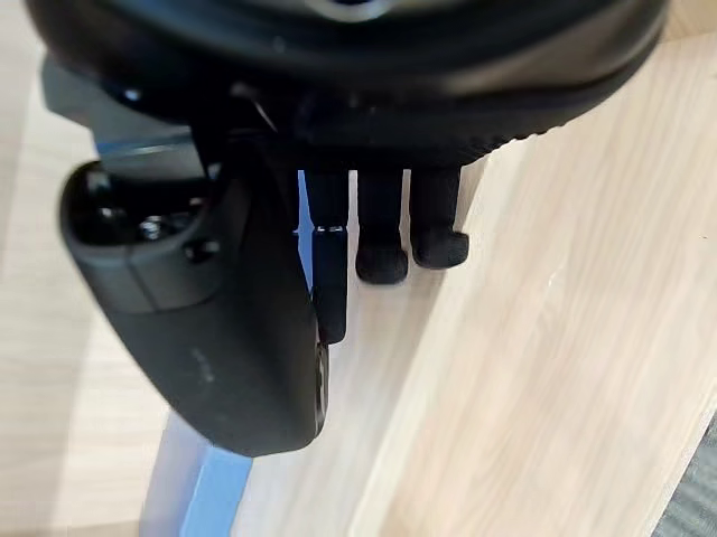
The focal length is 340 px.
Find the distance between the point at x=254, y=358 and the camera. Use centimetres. about 6 centimetres
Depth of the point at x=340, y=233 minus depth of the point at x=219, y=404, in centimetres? about 8 centimetres
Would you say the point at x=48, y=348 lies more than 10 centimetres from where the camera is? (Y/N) Y
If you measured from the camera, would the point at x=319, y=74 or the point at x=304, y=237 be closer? the point at x=319, y=74
